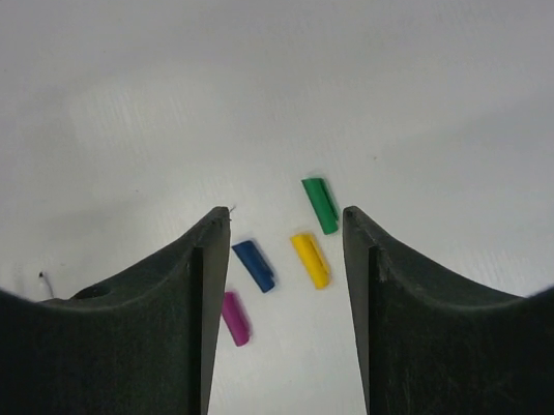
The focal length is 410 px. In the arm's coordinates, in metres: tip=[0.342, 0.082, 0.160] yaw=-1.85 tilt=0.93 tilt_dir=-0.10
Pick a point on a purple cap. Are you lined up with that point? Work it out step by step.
Purple cap: at (232, 308)
Spot straight below the gripper: (335, 196)
Gap right in the image ≈ -0.077 m
Gap up in the image ≈ -0.084 m
Image right, in the arm's axes = (cos(yaw), sin(yaw)) = (cos(-1.85), sin(-1.85)) = (-0.276, -0.961)
Image up, in the arm's axes = (-sin(yaw), cos(yaw)) = (0.961, -0.276)
Move = gap right × image right + gap up × image up = -0.077 × (-0.276, -0.961) + (-0.084) × (0.961, -0.276) = (-0.059, 0.097) m
New position = tip + move = (0.342, 0.082) + (-0.059, 0.097) = (0.283, 0.179) m
Length of the move = √((-0.059)² + 0.097²) = 0.114 m
Lined up (within 0.02 m)? 0.114 ≥ 0.02, so no
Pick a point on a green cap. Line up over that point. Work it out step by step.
Green cap: at (317, 189)
Spot straight below the gripper: (335, 196)
Gap right in the image ≈ -0.012 m
Gap up in the image ≈ 0.005 m
Image right, in the arm's axes = (cos(yaw), sin(yaw)) = (cos(-1.85), sin(-1.85)) = (-0.276, -0.961)
Image up, in the arm's axes = (-sin(yaw), cos(yaw)) = (0.961, -0.276)
Move = gap right × image right + gap up × image up = -0.012 × (-0.276, -0.961) + 0.005 × (0.961, -0.276) = (0.008, 0.010) m
New position = tip + move = (0.342, 0.082) + (0.008, 0.010) = (0.350, 0.092) m
Length of the move = √(0.008² + 0.010²) = 0.013 m
Lined up already (within 0.02 m)? 0.013 < 0.02, so yes
